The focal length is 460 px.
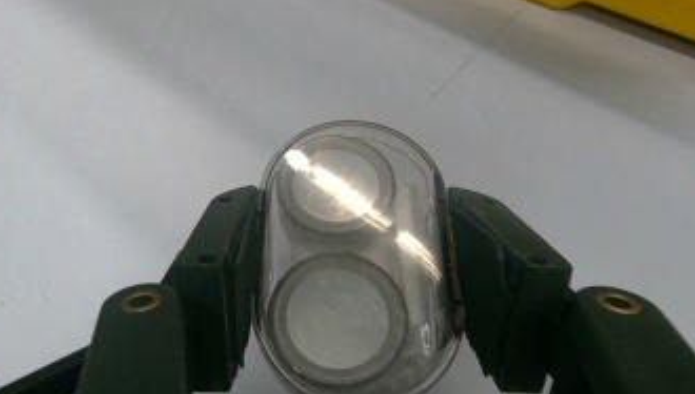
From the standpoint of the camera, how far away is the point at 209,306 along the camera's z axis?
7.0 cm

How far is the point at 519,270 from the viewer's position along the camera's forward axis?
0.071m

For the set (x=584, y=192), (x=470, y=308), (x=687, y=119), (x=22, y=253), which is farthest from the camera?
(x=687, y=119)

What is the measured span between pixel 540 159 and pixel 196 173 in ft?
0.395

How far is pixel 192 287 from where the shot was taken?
0.227ft

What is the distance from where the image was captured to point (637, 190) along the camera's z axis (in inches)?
6.27

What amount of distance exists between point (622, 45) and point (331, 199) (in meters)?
0.179

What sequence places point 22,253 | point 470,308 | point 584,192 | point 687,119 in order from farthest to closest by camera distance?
point 687,119, point 584,192, point 22,253, point 470,308

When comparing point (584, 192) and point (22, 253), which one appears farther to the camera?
point (584, 192)

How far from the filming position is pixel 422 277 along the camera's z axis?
0.258 ft

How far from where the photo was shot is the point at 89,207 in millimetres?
148

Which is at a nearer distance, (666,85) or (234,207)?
(234,207)

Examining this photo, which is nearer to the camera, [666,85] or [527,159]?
[527,159]

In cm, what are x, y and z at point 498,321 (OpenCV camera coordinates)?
(2.4, 2.0, 7.5)

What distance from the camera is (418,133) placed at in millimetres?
171

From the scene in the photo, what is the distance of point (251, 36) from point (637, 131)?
0.157 m

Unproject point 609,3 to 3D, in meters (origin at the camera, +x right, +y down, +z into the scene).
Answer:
(0.108, -0.080, 0.199)

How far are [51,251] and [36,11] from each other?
137mm

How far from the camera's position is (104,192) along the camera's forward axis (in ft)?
0.496

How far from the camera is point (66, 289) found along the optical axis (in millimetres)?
130

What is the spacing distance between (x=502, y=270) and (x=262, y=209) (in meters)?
0.047

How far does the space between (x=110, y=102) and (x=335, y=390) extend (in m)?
0.155

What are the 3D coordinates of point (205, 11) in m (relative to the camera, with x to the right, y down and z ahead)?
(-0.066, -0.086, 0.210)
